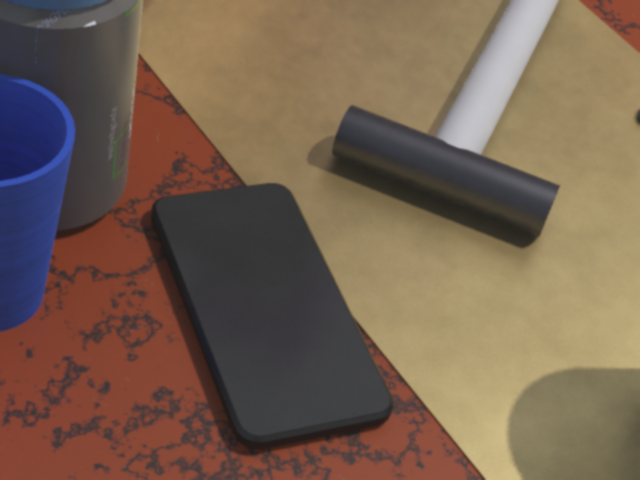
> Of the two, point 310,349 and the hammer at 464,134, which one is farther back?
the hammer at 464,134
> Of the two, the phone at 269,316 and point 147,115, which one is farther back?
point 147,115
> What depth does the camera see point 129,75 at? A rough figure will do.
23 in
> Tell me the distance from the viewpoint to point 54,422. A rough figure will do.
21 in
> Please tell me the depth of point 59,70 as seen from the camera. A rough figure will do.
21 in
